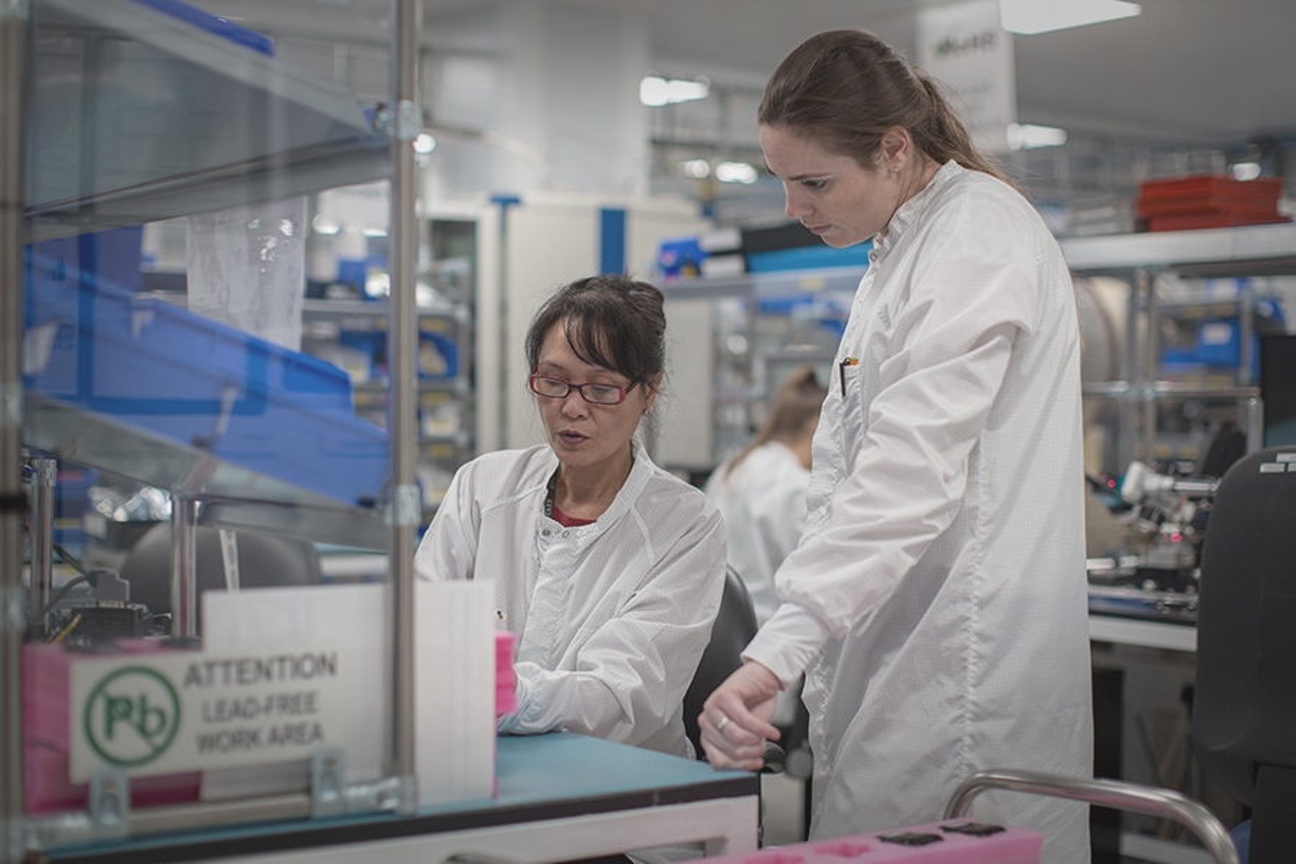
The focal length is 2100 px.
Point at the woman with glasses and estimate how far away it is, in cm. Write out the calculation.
Location: (592, 530)
Opposite edges: (579, 280), (605, 738)
Size in pixels = √((605 - 579)² + (738 - 280)²) = 459 px
Physical size ≈ 58.1 cm
Distance = focal length × physical size / size in pixels = 2100 × 58.1 / 459 = 265.8 cm
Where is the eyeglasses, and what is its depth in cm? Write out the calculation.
Location: (583, 389)
Opposite edges: (527, 385), (632, 389)
Size in pixels = √((632 - 527)² + (389 - 385)²) = 105 px
Physical size ≈ 13.3 cm
Distance = focal length × physical size / size in pixels = 2100 × 13.3 / 105 = 266.0 cm
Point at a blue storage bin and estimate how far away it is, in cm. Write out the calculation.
Location: (196, 383)
Opposite edges: (29, 306), (386, 467)
Size in pixels = √((386 - 29)² + (467 - 306)²) = 392 px
Physical size ≈ 37.9 cm
Distance = focal length × physical size / size in pixels = 2100 × 37.9 / 392 = 203.0 cm
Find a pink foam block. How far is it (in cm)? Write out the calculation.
Location: (504, 674)
Opposite edges: (504, 631), (506, 713)
Size in pixels = √((506 - 504)² + (713 - 631)²) = 82 px
Physical size ≈ 8.0 cm
Distance = focal length × physical size / size in pixels = 2100 × 8.0 / 82 = 204.9 cm
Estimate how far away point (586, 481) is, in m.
2.74
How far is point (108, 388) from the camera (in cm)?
204.4
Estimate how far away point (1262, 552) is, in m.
2.91
